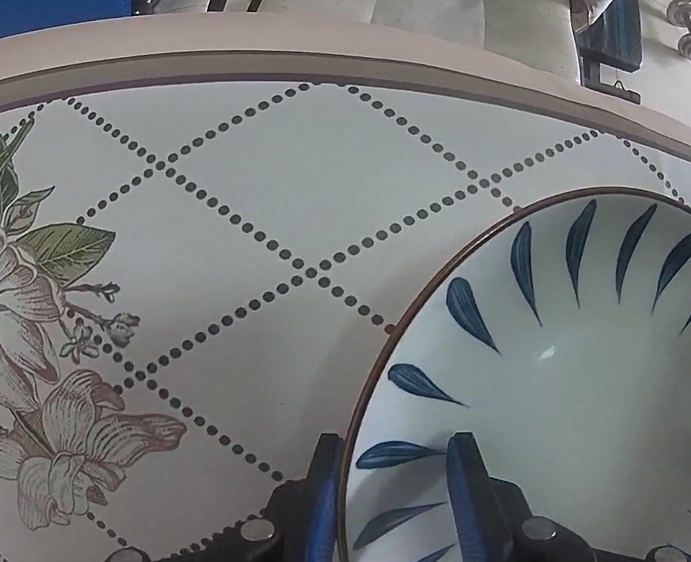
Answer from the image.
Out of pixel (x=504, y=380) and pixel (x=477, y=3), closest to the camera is pixel (x=504, y=380).
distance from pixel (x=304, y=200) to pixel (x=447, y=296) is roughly 0.05 m
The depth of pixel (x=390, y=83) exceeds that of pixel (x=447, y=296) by 0.03 m.
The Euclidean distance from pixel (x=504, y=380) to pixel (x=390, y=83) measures 0.10 m.
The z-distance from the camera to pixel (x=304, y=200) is 0.13 m.
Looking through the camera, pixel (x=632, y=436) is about 0.13 m away.
